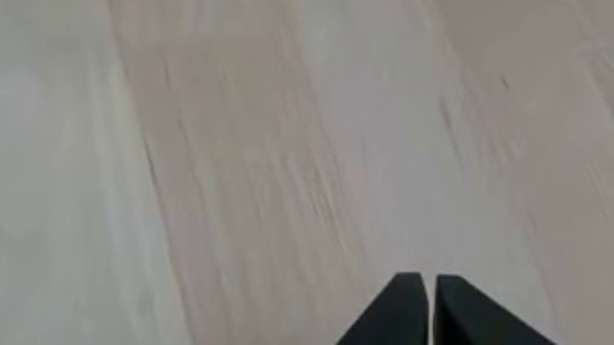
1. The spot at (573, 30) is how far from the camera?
It's 8.5 in away.
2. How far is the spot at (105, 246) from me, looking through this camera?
6.2 in.
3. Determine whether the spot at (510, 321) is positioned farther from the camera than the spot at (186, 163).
No
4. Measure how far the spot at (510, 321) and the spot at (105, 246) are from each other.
Looks like 4.0 in.
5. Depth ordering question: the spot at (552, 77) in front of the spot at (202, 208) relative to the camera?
No
